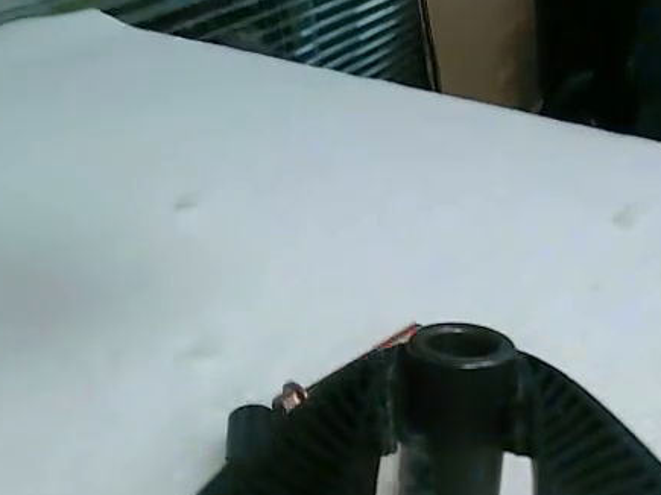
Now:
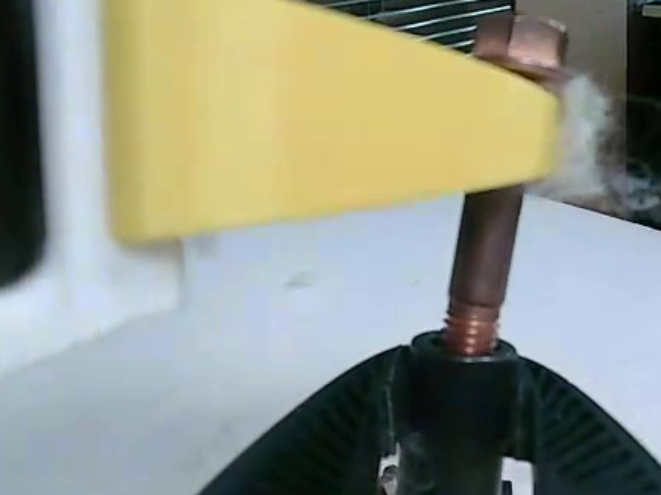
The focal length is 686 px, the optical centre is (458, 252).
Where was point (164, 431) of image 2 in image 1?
[44, 372]
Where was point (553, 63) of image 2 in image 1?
moved
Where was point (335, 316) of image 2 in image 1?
[225, 235]
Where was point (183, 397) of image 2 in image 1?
[61, 333]
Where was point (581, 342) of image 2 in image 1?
[483, 241]
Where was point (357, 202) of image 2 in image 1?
moved
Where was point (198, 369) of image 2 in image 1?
[76, 303]
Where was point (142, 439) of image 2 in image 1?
[19, 382]
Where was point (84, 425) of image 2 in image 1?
out of view
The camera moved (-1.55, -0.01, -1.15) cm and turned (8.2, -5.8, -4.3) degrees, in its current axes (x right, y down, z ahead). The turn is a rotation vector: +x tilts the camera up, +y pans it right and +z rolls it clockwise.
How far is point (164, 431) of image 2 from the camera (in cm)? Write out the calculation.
Same point in image 1: (44, 372)
Lens distortion: small
Corrected for the turn = (44, 372) rotated by (-8.2, 5.8, 4.3) degrees = (111, 438)
Shift in x = 111 - 164 = -53 px
Pixels from centre = 111 - 458 = -347 px
Depth = (focal length * move right - pixels from centre * move ahead) / shift = (686 * (-1.55) - (-347) * (-1.15)) / (-53) = (-1063.3 - 399.05) / (-53) = -1462.35 / (-53) = 27.6 cm
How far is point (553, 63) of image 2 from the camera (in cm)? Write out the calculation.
Same point in image 1: it moved, so can't triangulate
Depth ~ 13.0 cm
